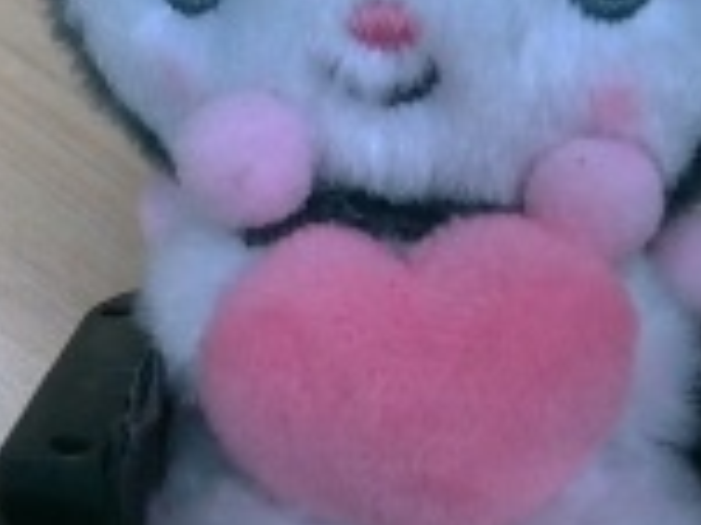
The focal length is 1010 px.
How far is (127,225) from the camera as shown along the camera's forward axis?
5.80 inches

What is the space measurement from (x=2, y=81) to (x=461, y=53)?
103mm

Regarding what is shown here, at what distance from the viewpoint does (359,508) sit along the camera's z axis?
60 millimetres

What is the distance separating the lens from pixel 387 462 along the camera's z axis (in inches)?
2.34

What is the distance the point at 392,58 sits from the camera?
0.064m

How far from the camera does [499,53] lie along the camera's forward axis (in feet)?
0.207

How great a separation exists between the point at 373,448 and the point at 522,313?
12 millimetres

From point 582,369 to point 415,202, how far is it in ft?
0.049

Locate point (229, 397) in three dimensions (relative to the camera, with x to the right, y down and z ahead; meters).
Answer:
(-0.008, 0.008, 0.062)

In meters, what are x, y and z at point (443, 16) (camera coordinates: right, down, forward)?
(0.006, -0.015, 0.063)

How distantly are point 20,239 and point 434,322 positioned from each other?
0.101 m

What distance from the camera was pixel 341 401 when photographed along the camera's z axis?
6.0cm

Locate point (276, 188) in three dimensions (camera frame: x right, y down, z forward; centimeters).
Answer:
(-0.5, -0.5, 6.5)

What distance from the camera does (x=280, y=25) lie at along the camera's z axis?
0.214ft

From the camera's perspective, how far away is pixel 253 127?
2.53 inches

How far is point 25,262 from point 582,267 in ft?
0.340

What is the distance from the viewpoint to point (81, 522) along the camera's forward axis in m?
0.069
